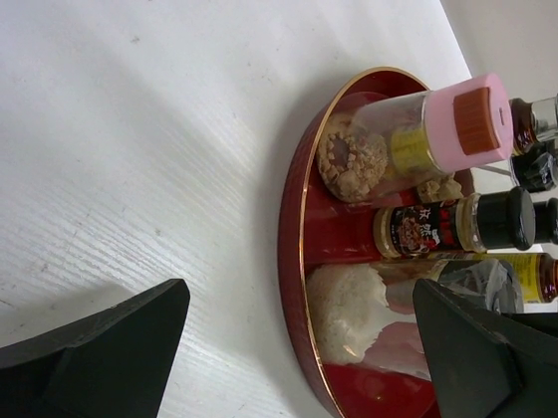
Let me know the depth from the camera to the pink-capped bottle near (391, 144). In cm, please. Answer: The pink-capped bottle near (391, 144) appears at a camera distance of 22.2 cm.
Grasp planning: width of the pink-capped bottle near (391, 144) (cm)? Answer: Width-wise, the pink-capped bottle near (391, 144) comes in at 5.0 cm.
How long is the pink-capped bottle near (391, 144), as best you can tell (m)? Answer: Based on the photo, the length of the pink-capped bottle near (391, 144) is estimated at 0.115 m.
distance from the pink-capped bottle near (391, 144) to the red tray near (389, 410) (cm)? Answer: As the crow flies, the pink-capped bottle near (391, 144) to the red tray near (389, 410) is 20.2 cm.
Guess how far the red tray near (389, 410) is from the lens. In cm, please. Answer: The distance between the lens and the red tray near (389, 410) is 30.0 cm.
